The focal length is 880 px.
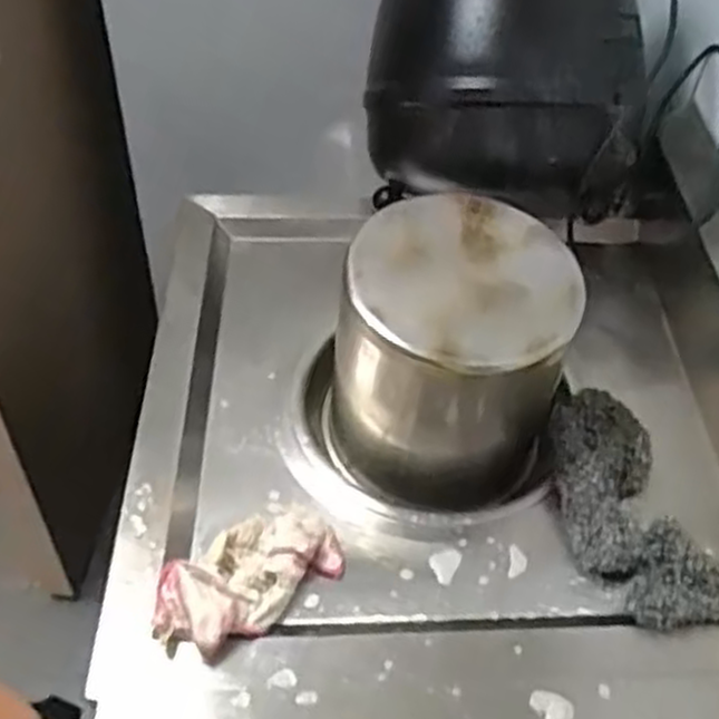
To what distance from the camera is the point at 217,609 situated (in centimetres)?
69.0

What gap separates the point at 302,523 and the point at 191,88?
0.907 meters

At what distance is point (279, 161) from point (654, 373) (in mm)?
764

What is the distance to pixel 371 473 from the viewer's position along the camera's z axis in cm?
88.1

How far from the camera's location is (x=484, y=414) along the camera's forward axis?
847 mm

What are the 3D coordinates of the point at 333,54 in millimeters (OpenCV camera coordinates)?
(-36, -426, 1206)

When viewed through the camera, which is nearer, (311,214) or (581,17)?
(581,17)

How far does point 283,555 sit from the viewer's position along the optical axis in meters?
0.734

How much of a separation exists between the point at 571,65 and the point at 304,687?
2.049 ft

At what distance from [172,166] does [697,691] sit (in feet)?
4.011

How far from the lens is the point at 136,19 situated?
4.422 ft

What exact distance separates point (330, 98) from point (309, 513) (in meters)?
0.725

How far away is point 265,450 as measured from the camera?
2.738 feet

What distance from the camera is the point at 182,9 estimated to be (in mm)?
1297

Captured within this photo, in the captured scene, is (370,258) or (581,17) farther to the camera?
(581,17)

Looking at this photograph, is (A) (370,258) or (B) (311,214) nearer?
(A) (370,258)

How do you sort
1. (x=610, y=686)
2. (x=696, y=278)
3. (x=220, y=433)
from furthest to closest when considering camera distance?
(x=696, y=278)
(x=220, y=433)
(x=610, y=686)

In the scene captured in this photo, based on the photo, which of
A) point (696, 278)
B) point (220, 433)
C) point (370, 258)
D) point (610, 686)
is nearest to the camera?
point (610, 686)

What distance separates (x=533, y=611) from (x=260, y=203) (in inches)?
21.59

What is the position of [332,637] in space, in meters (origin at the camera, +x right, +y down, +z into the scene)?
(-0.020, 0.216, 0.707)

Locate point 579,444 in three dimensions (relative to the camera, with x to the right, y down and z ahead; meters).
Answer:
(0.198, 0.076, 0.790)

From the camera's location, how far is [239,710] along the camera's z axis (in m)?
0.658

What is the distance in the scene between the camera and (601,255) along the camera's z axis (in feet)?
3.449
